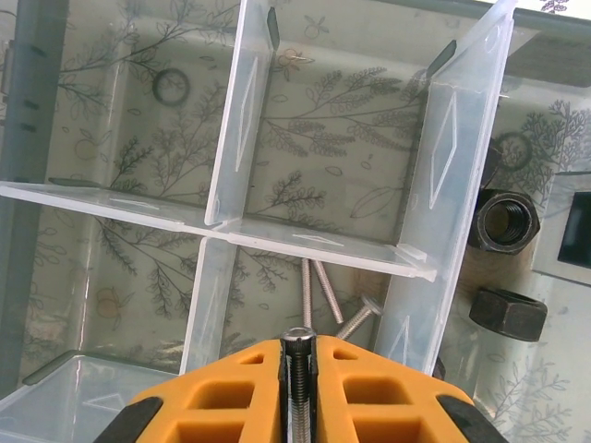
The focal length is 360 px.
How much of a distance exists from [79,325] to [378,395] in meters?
0.141

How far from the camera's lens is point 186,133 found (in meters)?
0.152

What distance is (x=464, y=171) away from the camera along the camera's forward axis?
9.7 centimetres

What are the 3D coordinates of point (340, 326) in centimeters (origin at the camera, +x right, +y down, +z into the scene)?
(2.1, 4.5, 15.5)

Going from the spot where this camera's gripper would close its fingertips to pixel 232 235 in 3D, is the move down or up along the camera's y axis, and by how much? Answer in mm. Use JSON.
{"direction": "up", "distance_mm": 31}

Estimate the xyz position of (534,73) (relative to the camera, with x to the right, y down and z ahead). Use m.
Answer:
(0.086, -0.052, 0.127)

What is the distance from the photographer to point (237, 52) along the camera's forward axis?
0.092 meters

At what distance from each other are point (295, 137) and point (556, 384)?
0.153 meters

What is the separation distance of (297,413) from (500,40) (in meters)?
0.104

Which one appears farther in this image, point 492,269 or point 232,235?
point 492,269

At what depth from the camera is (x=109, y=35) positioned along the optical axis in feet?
0.492

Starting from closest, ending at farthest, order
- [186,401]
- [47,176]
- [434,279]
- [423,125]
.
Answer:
[186,401] → [434,279] → [47,176] → [423,125]

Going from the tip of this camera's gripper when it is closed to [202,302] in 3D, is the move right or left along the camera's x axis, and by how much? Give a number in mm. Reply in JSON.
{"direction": "left", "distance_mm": 27}

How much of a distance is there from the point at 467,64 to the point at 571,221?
0.239 ft

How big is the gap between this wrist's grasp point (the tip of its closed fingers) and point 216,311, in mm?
50

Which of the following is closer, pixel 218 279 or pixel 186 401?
pixel 186 401

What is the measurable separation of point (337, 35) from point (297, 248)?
96 millimetres

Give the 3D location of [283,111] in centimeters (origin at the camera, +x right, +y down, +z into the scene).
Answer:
(-0.3, -4.6, 15.0)

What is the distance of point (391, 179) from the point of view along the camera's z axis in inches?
5.91

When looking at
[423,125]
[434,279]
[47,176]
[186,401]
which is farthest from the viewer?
[423,125]

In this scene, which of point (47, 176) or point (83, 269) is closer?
point (47, 176)

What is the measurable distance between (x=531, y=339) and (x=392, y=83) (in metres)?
0.109

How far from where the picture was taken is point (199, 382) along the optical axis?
7.0 cm

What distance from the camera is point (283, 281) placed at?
0.155 m

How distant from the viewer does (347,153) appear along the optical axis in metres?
0.150

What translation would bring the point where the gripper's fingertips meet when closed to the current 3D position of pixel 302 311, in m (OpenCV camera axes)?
(0.003, 0.003, 0.062)

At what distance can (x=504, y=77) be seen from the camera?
134 mm
